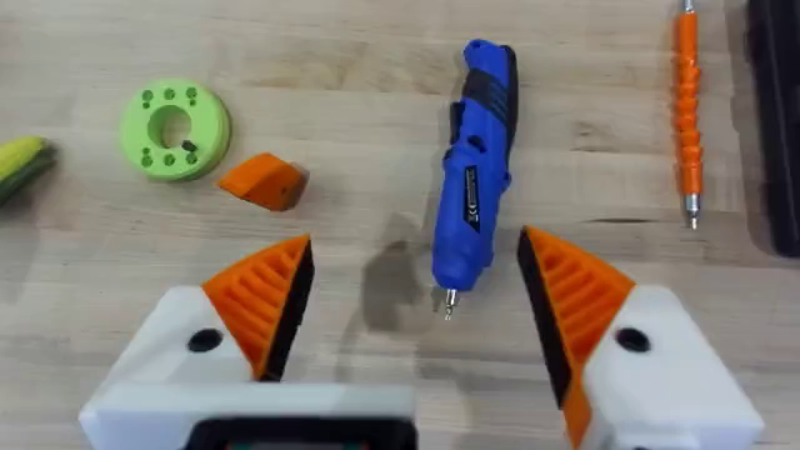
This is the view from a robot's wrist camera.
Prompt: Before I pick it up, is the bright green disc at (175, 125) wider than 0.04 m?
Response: yes

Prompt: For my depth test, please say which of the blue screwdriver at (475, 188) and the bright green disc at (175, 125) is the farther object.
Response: bright green disc

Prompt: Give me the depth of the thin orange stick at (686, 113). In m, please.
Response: 0.383

